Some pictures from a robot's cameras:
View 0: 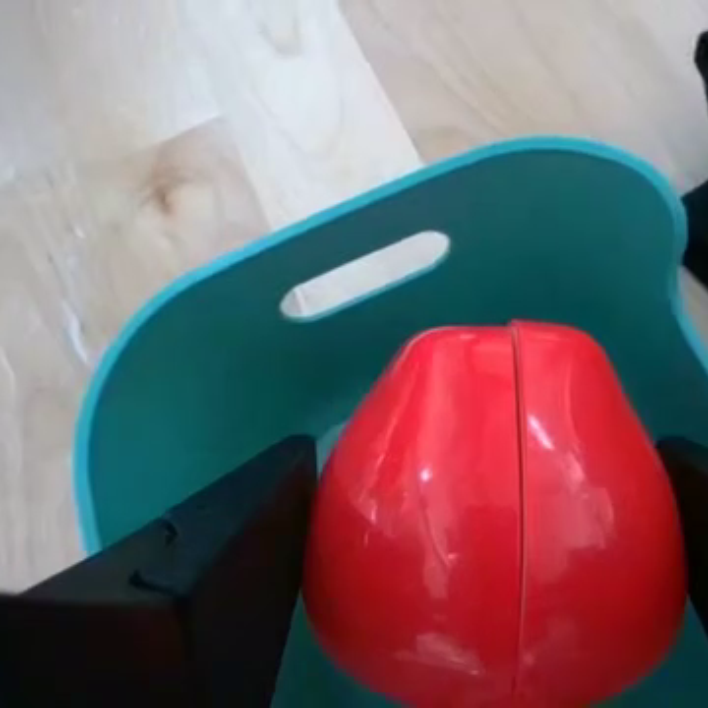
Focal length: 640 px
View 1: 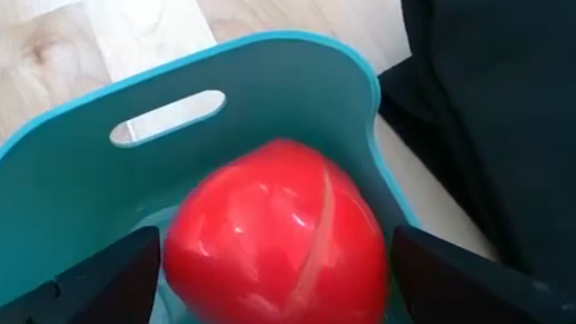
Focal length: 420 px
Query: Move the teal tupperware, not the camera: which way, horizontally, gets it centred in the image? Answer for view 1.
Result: right
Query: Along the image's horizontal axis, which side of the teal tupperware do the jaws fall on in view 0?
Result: right
